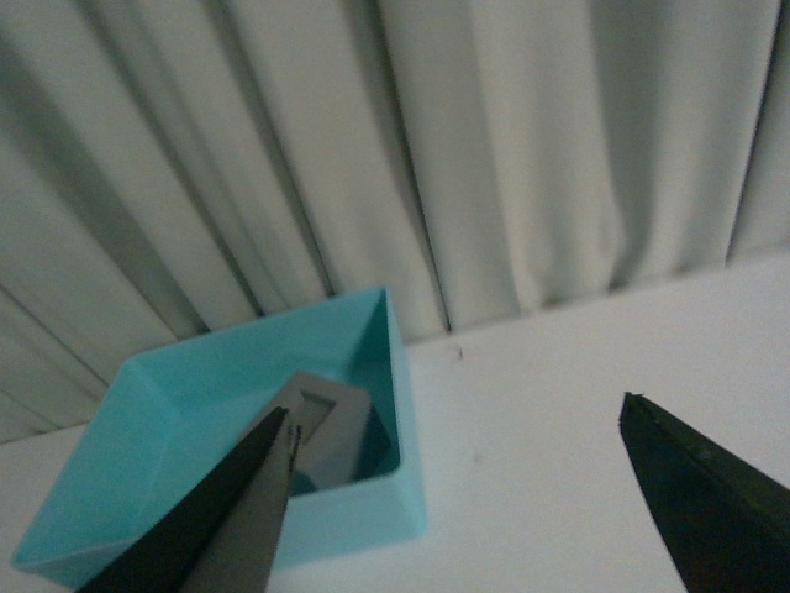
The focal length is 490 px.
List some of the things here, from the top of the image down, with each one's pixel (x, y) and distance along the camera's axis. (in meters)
white curtain: [170, 171]; 0.439 m
gray plastic object: [343, 437]; 0.415 m

